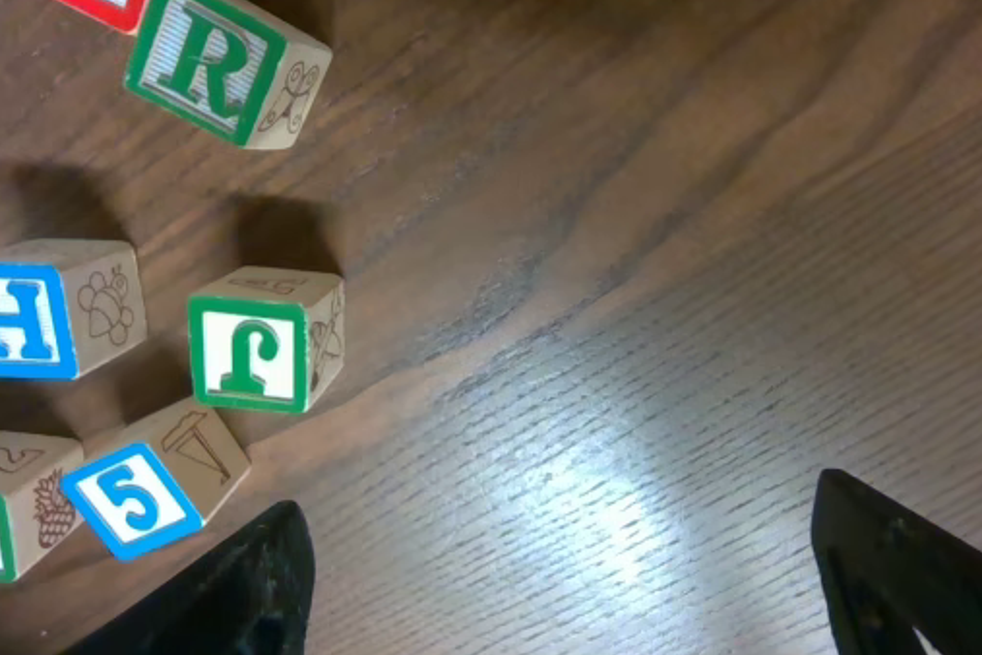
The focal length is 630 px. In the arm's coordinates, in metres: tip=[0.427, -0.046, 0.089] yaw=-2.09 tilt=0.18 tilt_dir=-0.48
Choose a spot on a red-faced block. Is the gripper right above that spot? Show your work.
Red-faced block: pixel (115, 4)
Where the gripper would land: (545, 345)
Error right in the picture ~ -0.094 m
Error up in the picture ~ 0.087 m
Picture right, in the arm's axes = (cos(yaw), sin(yaw)) = (cos(-2.09), sin(-2.09)) = (-0.496, -0.868)
Picture up, in the arm's axes = (-sin(yaw), cos(yaw)) = (0.868, -0.496)
Move = error right * picture right + error up * picture up = -0.094 * (-0.496, -0.868) + 0.087 * (0.868, -0.496) = (0.122, 0.038) m
New position = tip + move = (0.427, -0.046) + (0.122, 0.038) = (0.549, -0.008) m
Distance to move = sqrt(0.122**2 + 0.038**2) = 0.128 m
Lined up (within 0.02 m)? 0.128 >= 0.02, so no
